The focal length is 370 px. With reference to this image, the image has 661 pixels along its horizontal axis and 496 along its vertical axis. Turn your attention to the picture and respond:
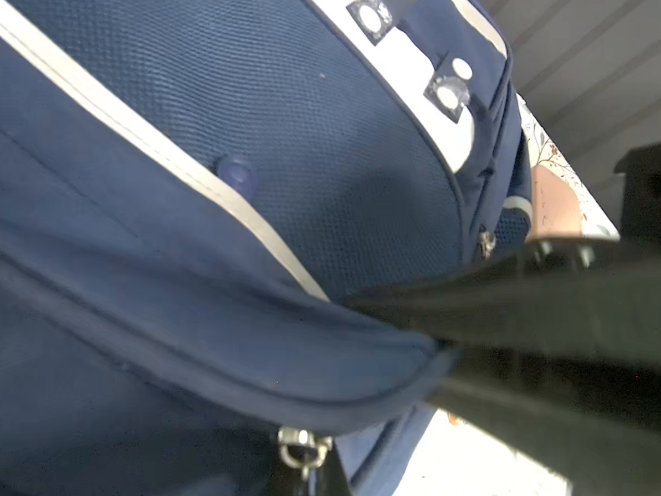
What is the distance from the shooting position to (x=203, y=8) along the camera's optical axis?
0.129 metres

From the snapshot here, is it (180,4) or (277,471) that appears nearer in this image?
(277,471)

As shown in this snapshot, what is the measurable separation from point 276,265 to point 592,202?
0.540 m

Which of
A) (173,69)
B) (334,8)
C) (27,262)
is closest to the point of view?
(27,262)

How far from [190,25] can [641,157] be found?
0.144 meters

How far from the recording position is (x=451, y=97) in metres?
0.212

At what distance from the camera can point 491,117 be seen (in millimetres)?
224

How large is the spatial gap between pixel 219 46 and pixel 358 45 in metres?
0.083

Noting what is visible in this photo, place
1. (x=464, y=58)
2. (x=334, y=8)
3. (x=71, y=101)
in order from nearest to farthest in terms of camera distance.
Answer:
1. (x=71, y=101)
2. (x=334, y=8)
3. (x=464, y=58)

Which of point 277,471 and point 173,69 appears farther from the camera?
point 173,69

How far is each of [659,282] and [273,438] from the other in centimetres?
9.0

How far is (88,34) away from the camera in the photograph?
9.9cm

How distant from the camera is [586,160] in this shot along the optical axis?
0.559 metres

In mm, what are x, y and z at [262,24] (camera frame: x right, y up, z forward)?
(-27, 82, 145)

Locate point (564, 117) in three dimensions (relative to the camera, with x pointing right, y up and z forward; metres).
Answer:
(0.328, 0.173, 0.552)

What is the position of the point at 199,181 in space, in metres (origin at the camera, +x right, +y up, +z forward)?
(-0.037, 0.017, 0.102)

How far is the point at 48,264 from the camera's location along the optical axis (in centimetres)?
6.9

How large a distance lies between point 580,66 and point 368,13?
45.6 centimetres

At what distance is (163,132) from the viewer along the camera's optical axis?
10.3 centimetres

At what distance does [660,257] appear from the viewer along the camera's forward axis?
0.266ft

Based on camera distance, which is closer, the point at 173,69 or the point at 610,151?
the point at 173,69

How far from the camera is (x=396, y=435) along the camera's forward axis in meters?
0.130

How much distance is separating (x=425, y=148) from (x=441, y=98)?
0.044 m
